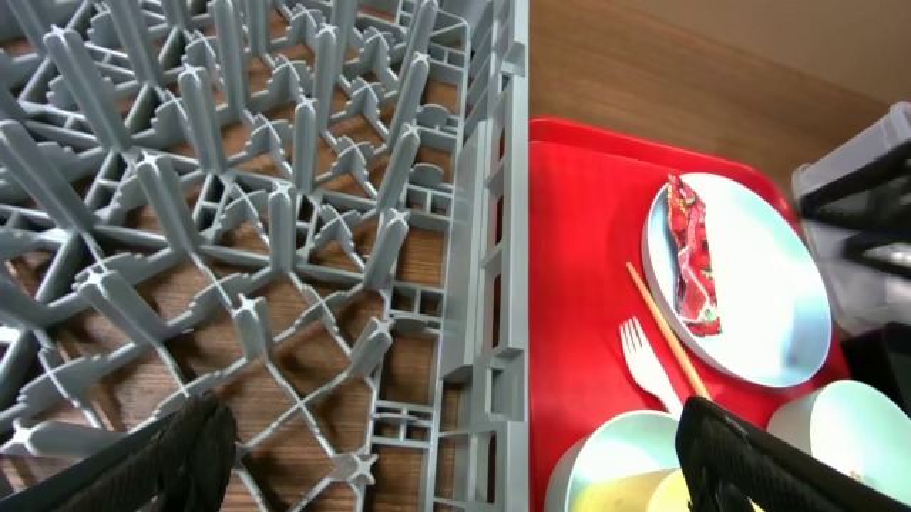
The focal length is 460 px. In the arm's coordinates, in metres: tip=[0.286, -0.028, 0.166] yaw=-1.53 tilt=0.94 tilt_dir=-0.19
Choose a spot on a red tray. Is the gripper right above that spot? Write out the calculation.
Red tray: at (584, 285)
Where the gripper would land: (360, 454)
Offset right in the picture: about 0.156 m
Offset up in the picture: about 0.120 m
Picture right, in the arm's axes = (cos(yaw), sin(yaw)) = (cos(-1.53), sin(-1.53)) = (0.041, -0.999)
Picture up, in the arm's axes = (-sin(yaw), cos(yaw)) = (0.999, 0.041)
Move = offset right * picture right + offset up * picture up = 0.156 * (0.041, -0.999) + 0.120 * (0.999, 0.041) = (0.126, -0.151) m
New position = tip + move = (0.286, -0.028) + (0.126, -0.151) = (0.412, -0.179) m
Distance to move = sqrt(0.126^2 + (-0.151)^2) = 0.197 m
Lined up (within 0.02 m)? 0.197 >= 0.02, so no
